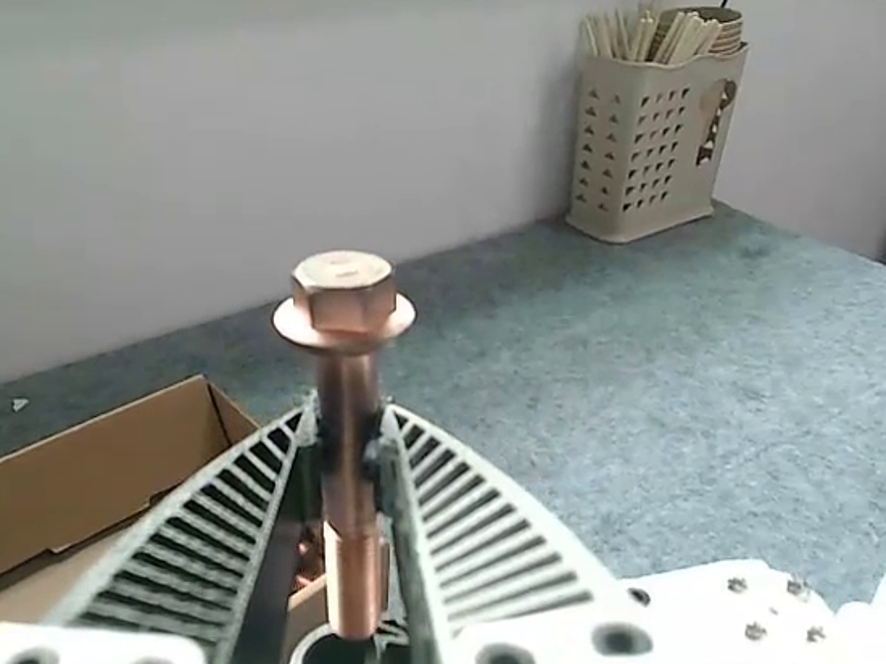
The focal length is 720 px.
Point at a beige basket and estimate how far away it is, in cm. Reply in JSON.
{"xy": [654, 121], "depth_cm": 60.8}
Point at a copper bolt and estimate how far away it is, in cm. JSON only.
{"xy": [343, 311], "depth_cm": 10.6}
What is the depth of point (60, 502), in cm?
35.1
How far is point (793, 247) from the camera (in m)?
0.653
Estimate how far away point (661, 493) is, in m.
0.393
